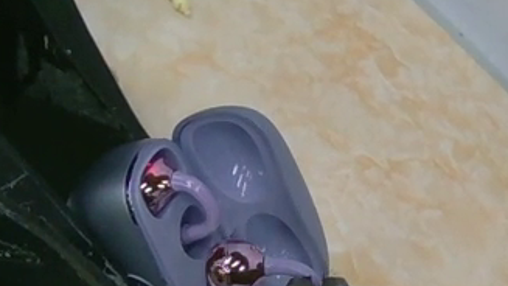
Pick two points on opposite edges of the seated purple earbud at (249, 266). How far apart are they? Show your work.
Real size ≈ 2.5 cm
Edge pixels: (206, 271), (299, 261)
Size in the image = √((299 - 206)² + (271 - 261)²) = 94 px
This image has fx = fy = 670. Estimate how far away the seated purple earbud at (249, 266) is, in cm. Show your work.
Depth = focal length · real size / size in the image = 670 · 2.5 / 94 = 17.8 cm
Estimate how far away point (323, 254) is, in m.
0.18
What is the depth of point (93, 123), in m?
0.17
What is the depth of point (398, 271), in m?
0.49
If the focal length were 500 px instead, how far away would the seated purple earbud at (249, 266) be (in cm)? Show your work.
Depth = focal length · real size / size in the image = 500 · 2.5 / 94 = 13.3 cm
